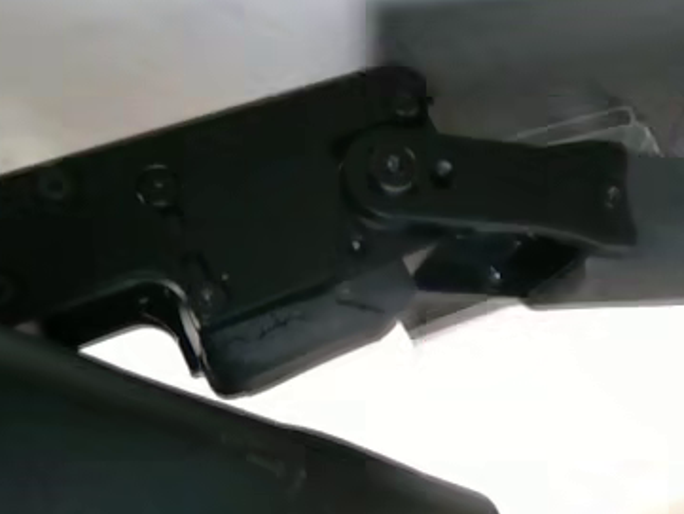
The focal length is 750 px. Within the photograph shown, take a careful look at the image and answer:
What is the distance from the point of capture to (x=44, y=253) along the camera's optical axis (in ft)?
0.257

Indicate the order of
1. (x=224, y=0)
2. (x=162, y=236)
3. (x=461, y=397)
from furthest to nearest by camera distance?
1. (x=461, y=397)
2. (x=224, y=0)
3. (x=162, y=236)

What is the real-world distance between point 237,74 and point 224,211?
0.339ft

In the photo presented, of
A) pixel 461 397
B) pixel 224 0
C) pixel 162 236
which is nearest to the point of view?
pixel 162 236

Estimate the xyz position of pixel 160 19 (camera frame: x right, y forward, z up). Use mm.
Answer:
(-37, 164, 49)

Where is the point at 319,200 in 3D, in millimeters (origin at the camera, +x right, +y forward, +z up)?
(-2, 86, 6)

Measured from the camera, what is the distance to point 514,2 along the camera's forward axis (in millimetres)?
179

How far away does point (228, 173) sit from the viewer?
0.085m

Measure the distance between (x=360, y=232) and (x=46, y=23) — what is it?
0.100 metres

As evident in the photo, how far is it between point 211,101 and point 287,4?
1.13 inches

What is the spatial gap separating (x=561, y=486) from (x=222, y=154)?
54.0 cm

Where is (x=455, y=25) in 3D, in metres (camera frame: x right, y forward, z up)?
(0.027, 0.174, 0.053)

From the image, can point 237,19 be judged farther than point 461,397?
No

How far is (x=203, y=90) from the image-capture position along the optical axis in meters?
0.179

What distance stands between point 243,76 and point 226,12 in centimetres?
1.7

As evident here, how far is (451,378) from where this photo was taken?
33.9 centimetres

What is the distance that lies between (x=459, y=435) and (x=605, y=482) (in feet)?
0.925

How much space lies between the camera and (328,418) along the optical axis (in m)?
0.314

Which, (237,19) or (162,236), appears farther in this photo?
(237,19)

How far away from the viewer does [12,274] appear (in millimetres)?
77

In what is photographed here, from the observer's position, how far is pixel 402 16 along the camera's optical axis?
0.175 m

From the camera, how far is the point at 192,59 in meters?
0.173
